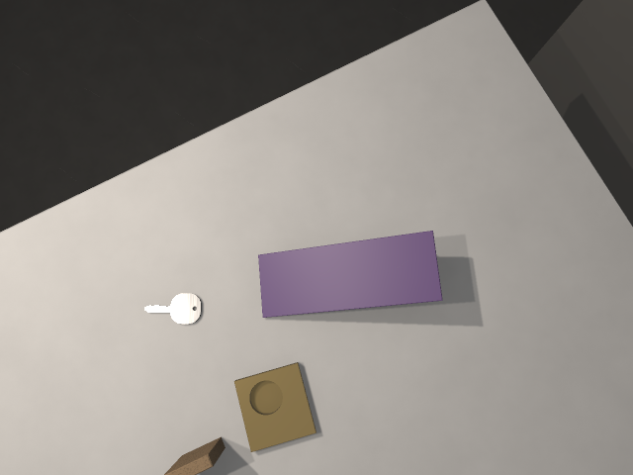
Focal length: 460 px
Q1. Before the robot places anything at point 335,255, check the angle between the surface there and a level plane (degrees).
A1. 18°.

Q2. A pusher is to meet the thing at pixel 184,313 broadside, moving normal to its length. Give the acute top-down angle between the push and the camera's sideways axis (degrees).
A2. 87°.

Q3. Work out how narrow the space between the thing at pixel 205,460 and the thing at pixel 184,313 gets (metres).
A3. 0.10 m.

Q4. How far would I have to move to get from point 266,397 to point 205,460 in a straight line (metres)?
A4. 0.07 m.

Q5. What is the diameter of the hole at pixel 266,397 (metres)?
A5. 0.03 m.

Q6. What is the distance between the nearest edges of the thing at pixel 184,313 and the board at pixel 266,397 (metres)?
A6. 0.06 m.

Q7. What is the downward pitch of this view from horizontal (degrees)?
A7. 80°.

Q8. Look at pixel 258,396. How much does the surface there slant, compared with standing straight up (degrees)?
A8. 90°.

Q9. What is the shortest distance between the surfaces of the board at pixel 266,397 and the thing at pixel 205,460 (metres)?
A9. 0.02 m.

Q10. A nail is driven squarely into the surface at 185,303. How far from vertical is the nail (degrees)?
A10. 0°.

